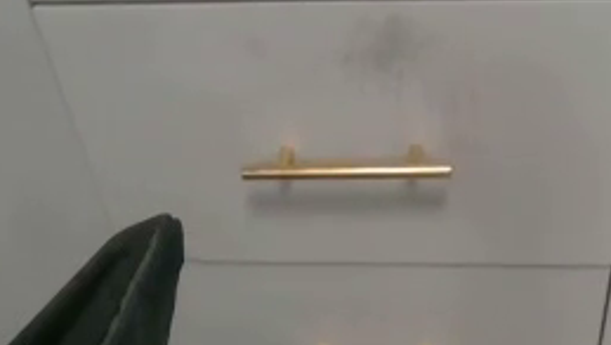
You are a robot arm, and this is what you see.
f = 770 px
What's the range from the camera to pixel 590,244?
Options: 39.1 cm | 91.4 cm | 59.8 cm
59.8 cm
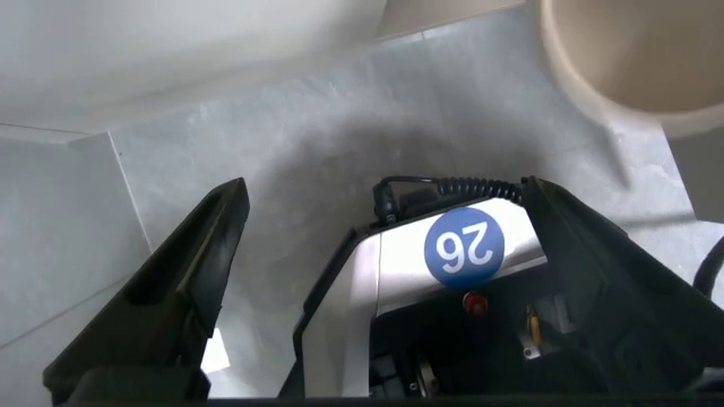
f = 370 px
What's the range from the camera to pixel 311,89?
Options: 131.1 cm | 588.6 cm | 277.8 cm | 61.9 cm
61.9 cm
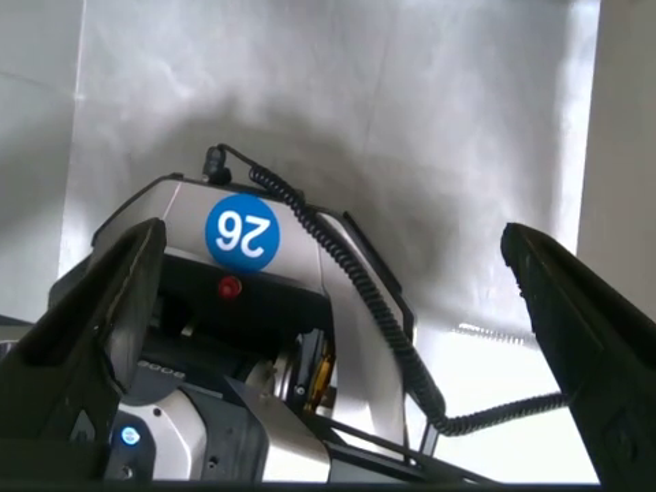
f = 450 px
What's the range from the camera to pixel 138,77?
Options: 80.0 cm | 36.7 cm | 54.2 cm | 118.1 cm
80.0 cm
